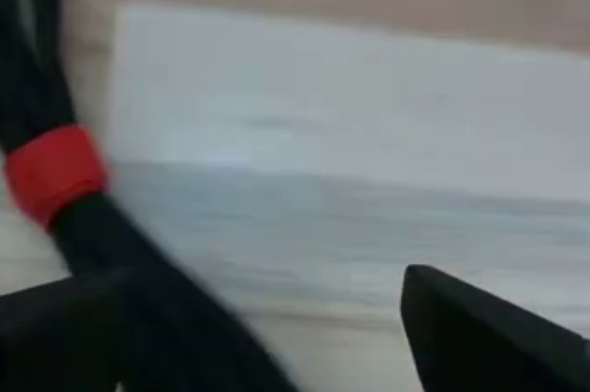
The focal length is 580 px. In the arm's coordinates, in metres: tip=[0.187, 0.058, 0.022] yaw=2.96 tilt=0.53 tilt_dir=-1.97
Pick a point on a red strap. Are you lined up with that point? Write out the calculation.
Red strap: pixel (56, 171)
Spot straight below the gripper: (234, 293)
Gap right in the picture ~ -0.043 m
Gap up in the picture ~ 0.027 m
Picture right, in the arm's axes = (cos(yaw), sin(yaw)) = (cos(2.96), sin(2.96)) = (-0.984, 0.181)
Picture up, in the arm's axes = (-sin(yaw), cos(yaw)) = (-0.181, -0.984)
Move = gap right * picture right + gap up * picture up = -0.043 * (-0.984, 0.181) + 0.027 * (-0.181, -0.984) = (0.037, -0.034) m
New position = tip + move = (0.187, 0.058) + (0.037, -0.034) = (0.224, 0.024) m
Length of the move = sqrt(0.037**2 + (-0.034)**2) = 0.050 m
Lined up (within 0.02 m)? 0.050 >= 0.02, so no
